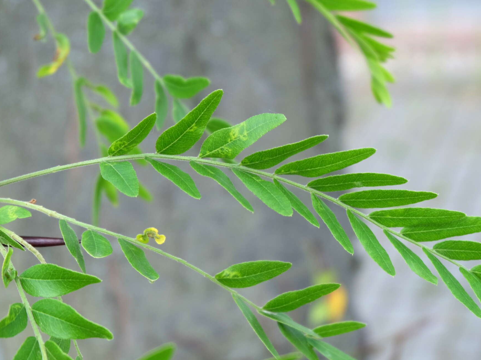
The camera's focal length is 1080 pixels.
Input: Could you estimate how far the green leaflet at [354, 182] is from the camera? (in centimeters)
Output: Approximately 31.5 centimeters.
